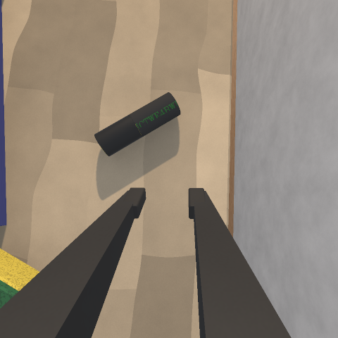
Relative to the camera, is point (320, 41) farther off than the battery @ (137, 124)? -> yes
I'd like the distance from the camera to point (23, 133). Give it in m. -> 0.194 m
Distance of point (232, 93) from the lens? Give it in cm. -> 86.4 cm
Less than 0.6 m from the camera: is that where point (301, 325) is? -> yes
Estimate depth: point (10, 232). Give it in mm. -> 180 mm
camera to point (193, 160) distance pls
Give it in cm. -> 18.4 cm
